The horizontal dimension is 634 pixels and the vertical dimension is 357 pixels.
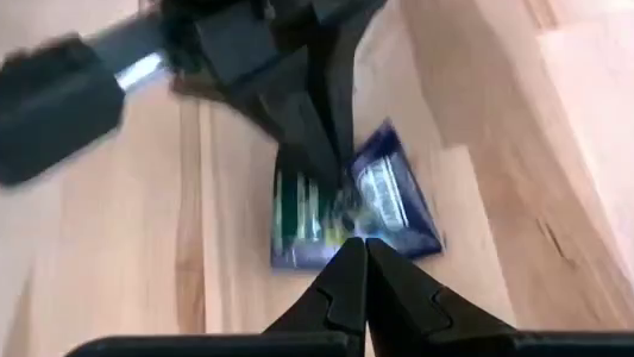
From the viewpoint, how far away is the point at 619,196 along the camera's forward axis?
0.14m

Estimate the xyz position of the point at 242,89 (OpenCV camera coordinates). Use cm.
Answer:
(-2.2, -2.7, 11.9)

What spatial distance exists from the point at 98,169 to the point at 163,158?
0.04 meters

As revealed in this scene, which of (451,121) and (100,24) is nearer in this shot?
(451,121)

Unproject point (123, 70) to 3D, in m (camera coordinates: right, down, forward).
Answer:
(-0.053, -0.029, 0.108)

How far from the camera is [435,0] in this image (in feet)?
0.63

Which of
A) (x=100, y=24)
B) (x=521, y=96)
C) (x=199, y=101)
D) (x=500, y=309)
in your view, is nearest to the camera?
(x=500, y=309)

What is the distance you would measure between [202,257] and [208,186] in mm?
34

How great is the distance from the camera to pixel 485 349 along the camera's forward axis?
40 mm

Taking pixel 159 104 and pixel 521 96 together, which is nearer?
pixel 521 96

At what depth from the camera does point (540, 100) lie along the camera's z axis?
161 millimetres

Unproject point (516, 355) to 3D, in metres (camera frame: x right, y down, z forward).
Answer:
(0.019, 0.016, 0.035)

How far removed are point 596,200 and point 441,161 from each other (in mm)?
60

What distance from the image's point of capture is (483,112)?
16.7cm

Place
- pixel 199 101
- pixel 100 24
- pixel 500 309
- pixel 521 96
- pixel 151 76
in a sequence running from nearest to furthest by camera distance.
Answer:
pixel 151 76 → pixel 500 309 → pixel 521 96 → pixel 199 101 → pixel 100 24

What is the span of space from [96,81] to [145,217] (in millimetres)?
115

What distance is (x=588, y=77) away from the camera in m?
0.16

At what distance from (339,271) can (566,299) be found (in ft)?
0.34

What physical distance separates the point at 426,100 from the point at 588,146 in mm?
68

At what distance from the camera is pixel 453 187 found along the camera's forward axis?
15.9 centimetres

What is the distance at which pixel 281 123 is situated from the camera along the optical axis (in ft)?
0.45

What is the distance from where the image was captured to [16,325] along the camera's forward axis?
0.626 ft

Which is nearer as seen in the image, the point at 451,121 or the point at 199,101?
the point at 451,121
